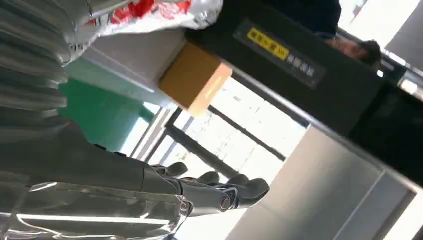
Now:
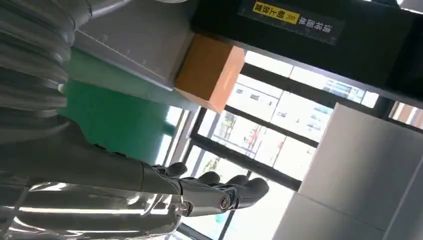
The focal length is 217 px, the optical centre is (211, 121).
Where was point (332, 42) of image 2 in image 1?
[313, 86]
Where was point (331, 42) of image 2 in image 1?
[312, 85]
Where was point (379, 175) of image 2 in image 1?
[331, 196]
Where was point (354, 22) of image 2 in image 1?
[335, 72]
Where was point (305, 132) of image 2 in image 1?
[275, 144]
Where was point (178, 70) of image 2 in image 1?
[163, 73]
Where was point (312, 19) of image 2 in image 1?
[299, 59]
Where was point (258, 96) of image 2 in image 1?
[240, 99]
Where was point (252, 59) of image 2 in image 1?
hidden
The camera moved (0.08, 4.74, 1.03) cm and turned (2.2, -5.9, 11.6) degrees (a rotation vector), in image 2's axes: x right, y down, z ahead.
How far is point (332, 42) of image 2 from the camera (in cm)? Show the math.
Same point in image 1: (313, 86)
Lens distortion: small
Corrected for the turn = (313, 86) rotated by (-2.2, 5.9, -11.6) degrees = (332, 70)
Shift in y = 70 - 42 = 28 px
Pixels from centre = 70 - 121 = -51 px
Depth = (focal length * move down - pixels from centre * move ahead) / shift = (217 * 4.74 - (-51) * 1.03) / 28 = (1028.58 - (-52.53)) / 28 = 1081.11 / 28 = 38.6 cm
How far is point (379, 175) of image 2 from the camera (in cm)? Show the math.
Same point in image 1: (331, 196)
Lens distortion: small
Corrected for the turn = (331, 196) rotated by (-2.2, 5.9, -11.6) degrees = (379, 181)
Shift in y = 181 - 175 = 6 px, too small to triangulate
Depth by eye ~ 177.6 cm
